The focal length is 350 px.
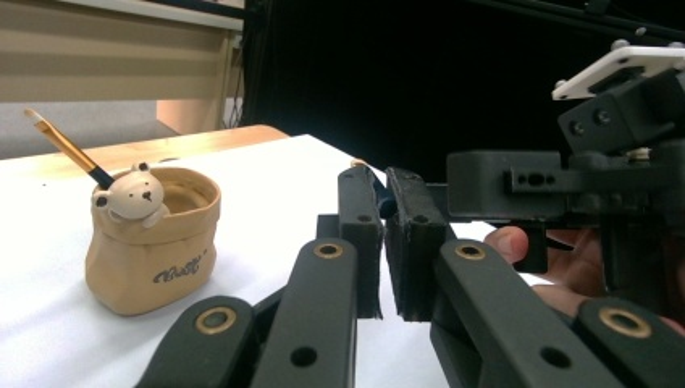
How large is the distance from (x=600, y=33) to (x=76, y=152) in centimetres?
116.4

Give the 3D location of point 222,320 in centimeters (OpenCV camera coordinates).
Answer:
(-2.1, 2.2, 6.1)

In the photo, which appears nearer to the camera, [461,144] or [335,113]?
[461,144]

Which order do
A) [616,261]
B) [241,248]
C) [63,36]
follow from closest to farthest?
[616,261]
[241,248]
[63,36]

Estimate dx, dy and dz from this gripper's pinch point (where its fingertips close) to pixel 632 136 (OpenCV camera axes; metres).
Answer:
(0.130, -0.035, 0.053)

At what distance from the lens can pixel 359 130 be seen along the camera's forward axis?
134.4 cm

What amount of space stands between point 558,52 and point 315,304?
3.838ft

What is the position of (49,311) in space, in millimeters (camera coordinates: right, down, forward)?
(-187, 75, 221)

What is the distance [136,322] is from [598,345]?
25.7 cm

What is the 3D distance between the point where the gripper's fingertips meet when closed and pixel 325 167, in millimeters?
424

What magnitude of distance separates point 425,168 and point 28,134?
1910 millimetres

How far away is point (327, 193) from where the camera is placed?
462 mm

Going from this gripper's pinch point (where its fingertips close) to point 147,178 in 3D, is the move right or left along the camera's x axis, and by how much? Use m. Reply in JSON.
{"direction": "left", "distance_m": 0.120}

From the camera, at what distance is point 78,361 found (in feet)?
0.66

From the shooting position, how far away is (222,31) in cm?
172.9

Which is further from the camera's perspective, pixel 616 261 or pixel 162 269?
pixel 162 269

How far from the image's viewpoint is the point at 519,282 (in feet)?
0.21

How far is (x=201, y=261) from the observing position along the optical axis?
25.0 cm

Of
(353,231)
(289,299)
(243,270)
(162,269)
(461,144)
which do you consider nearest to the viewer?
(289,299)

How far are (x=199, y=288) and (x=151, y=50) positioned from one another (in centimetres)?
159.7

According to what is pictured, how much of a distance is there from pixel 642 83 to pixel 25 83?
1.68 metres

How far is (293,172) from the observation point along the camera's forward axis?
1.612 ft

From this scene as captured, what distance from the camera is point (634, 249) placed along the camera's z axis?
160mm

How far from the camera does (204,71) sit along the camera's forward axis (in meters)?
1.77

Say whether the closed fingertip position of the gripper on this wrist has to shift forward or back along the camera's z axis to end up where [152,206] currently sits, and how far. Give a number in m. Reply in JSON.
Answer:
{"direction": "forward", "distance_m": 0.084}

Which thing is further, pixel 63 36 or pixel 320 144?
pixel 63 36

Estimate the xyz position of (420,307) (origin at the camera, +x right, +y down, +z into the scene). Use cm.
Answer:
(2.0, 2.8, 8.8)
